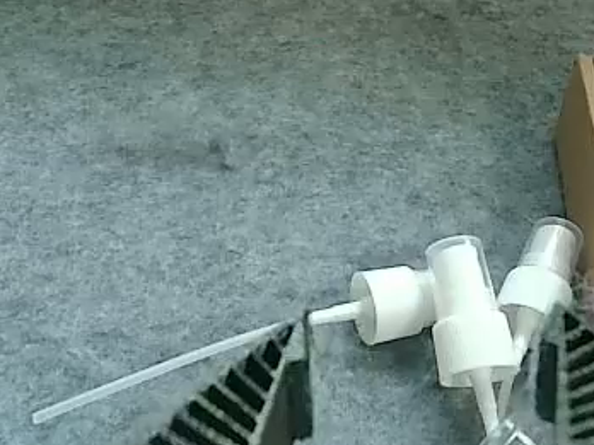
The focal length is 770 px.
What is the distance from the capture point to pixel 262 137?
11.95 inches

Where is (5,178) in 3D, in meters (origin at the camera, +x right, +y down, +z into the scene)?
(-0.103, -0.016, 0.282)

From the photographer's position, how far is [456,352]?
8.30 inches

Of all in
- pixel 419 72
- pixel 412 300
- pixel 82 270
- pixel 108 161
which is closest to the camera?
pixel 412 300

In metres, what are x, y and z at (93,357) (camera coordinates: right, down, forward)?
(-0.060, 0.040, 0.233)

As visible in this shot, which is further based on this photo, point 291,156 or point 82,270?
point 291,156

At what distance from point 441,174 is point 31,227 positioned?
148 mm

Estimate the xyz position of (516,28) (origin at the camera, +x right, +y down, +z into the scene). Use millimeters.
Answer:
(106, -94, 367)

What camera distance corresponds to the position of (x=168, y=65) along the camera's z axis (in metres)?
0.332

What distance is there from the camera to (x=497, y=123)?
0.317 m

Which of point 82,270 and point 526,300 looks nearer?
point 526,300

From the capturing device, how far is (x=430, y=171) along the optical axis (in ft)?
0.966

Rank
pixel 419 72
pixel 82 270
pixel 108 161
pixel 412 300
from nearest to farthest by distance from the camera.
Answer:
pixel 412 300 → pixel 82 270 → pixel 108 161 → pixel 419 72

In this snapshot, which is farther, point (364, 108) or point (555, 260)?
point (364, 108)

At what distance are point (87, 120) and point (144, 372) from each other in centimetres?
11.8

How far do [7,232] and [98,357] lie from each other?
6.1cm

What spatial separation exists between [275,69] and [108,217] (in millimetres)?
106

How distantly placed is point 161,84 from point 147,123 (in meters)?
0.025

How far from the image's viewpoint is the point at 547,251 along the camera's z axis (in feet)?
0.795

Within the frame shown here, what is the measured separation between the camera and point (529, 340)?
0.755 ft

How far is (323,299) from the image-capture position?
250 mm

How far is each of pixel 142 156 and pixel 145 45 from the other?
0.234 ft

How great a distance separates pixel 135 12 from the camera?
0.358 meters
